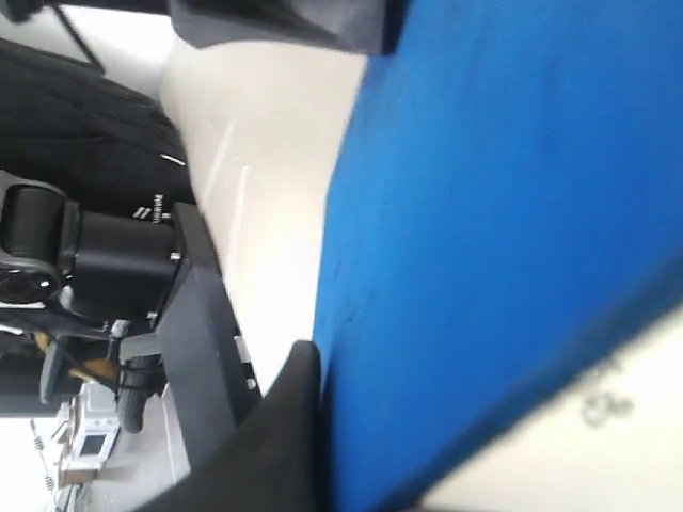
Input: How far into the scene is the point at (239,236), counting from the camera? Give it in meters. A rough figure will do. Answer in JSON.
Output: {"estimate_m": 0.47}
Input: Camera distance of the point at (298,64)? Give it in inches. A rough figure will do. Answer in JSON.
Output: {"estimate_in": 17}
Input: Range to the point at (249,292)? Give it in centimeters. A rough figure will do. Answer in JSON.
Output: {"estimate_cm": 43}
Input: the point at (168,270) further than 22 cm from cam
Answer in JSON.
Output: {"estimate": true}
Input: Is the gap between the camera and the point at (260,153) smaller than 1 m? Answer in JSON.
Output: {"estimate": true}
